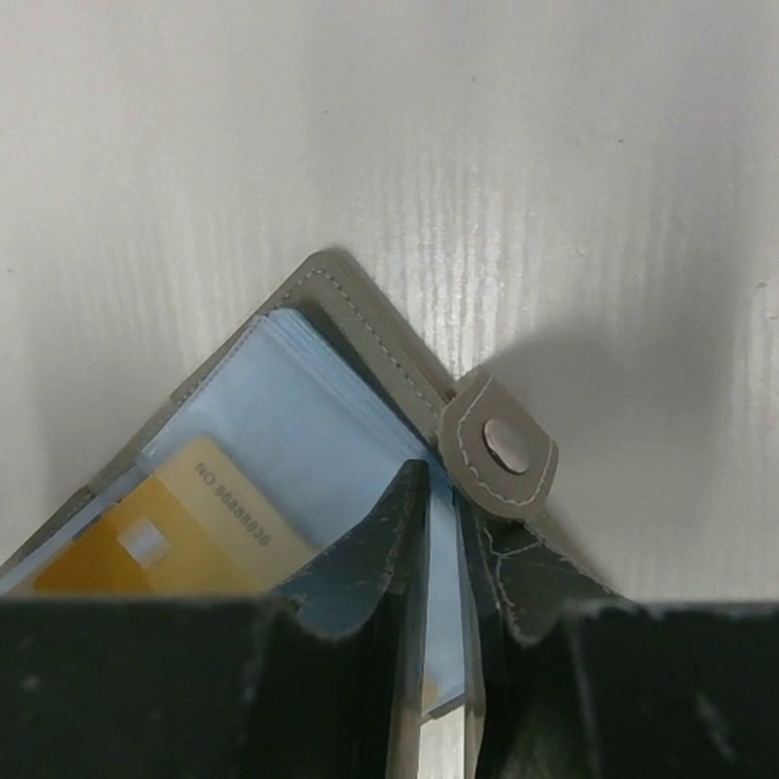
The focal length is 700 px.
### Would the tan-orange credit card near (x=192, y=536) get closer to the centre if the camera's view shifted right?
no

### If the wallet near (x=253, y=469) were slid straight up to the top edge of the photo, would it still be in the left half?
yes

